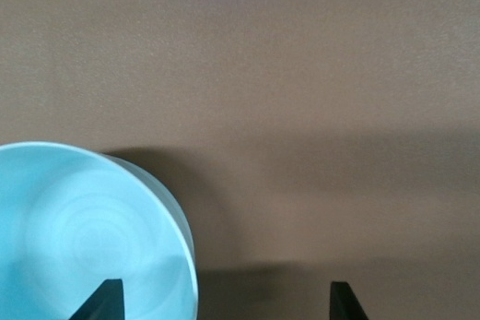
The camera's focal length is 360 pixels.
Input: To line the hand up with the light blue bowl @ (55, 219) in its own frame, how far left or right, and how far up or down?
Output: 8.9 cm left; 2.8 cm up
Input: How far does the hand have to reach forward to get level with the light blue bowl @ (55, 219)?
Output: ~1.9 cm
